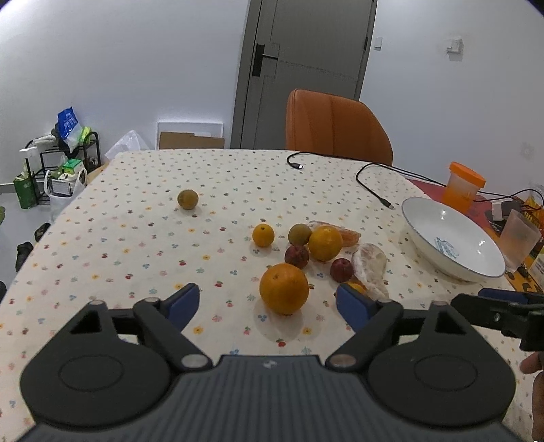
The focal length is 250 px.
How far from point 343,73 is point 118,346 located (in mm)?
1925

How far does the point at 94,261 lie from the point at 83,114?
179.0 cm

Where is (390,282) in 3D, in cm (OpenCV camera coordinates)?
(13.6, 6.2, 25.5)

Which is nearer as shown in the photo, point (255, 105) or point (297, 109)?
point (297, 109)

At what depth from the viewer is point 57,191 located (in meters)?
1.182

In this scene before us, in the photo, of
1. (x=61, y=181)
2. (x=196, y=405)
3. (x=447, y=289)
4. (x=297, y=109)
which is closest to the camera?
(x=196, y=405)

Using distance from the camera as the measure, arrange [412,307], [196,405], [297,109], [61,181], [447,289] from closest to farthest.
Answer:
[196,405]
[412,307]
[447,289]
[297,109]
[61,181]

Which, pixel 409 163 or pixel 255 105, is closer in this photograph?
pixel 409 163

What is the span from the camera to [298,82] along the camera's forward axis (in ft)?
4.979

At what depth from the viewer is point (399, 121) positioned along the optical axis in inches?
48.99

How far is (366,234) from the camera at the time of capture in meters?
0.333

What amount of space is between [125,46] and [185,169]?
1.512 meters

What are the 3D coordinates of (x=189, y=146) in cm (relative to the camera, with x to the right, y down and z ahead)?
(-53.5, -53.6, 157.8)

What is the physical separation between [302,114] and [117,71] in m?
1.448

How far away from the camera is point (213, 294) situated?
0.708 ft

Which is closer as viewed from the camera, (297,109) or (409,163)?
(297,109)

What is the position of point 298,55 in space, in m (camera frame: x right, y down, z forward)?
(0.197, -1.142, 1.403)

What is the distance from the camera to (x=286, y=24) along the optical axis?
1.261m

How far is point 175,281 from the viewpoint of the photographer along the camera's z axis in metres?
0.219

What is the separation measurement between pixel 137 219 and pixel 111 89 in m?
1.629

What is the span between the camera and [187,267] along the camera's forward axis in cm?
23.7

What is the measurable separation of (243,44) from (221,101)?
1.392 ft

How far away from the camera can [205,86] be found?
1.437 metres
